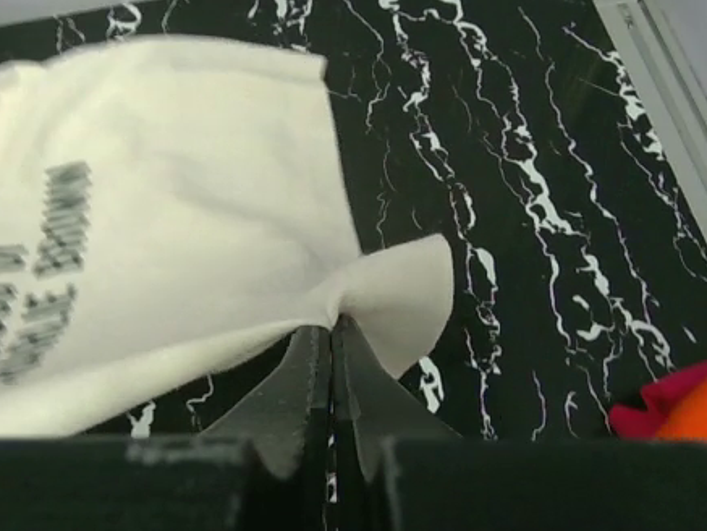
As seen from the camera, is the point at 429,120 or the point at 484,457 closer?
the point at 484,457

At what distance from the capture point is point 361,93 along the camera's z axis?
1.556ft

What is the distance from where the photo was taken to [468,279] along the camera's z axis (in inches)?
16.53

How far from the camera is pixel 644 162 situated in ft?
1.483

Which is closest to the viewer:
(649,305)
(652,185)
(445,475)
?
(445,475)

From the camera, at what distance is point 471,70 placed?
48.2 centimetres

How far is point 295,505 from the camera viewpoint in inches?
1.91

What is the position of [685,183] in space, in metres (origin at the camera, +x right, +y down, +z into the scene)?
(0.234, -0.058, 0.448)

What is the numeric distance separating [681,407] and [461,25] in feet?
1.068

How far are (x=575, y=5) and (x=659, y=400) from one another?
0.322m

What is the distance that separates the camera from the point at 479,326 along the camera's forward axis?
40.8 centimetres

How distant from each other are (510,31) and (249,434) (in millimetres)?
482

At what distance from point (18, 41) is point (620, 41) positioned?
48.1 centimetres

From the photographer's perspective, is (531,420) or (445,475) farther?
(531,420)

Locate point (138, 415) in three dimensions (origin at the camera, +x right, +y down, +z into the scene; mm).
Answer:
(-132, 92, 387)

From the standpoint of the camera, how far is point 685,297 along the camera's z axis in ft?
1.360

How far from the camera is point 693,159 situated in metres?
0.455

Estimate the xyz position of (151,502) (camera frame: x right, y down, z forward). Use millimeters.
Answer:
(-10, 12, 32)

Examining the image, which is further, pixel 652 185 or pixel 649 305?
pixel 652 185

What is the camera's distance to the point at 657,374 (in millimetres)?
396

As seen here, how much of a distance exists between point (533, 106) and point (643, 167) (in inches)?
3.51

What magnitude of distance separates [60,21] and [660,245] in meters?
0.487

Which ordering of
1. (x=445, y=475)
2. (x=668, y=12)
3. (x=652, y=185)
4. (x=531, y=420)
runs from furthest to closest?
1. (x=668, y=12)
2. (x=652, y=185)
3. (x=531, y=420)
4. (x=445, y=475)
